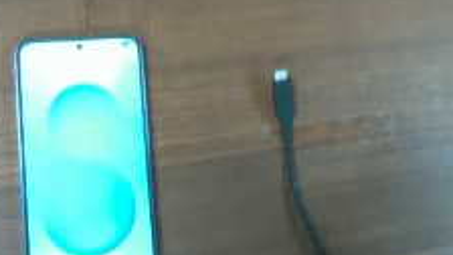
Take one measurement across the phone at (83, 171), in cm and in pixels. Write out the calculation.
Real size ≈ 6.8 cm
Edge pixels: (23, 176), (150, 167)
Size in pixels = √((150 − 23)² + (176 − 167)²) = 127 px
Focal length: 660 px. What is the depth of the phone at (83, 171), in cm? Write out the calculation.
Distance = focal length × real size ÷ size in pixels = 660 × 6.8 ÷ 127 = 35.3 cm
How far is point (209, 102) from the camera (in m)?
0.392
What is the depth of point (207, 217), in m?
0.381
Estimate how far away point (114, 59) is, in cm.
37.2
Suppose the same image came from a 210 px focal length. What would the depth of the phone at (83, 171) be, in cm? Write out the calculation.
Distance = focal length × real size ÷ size in pixels = 210 × 6.8 ÷ 127 = 11.2 cm
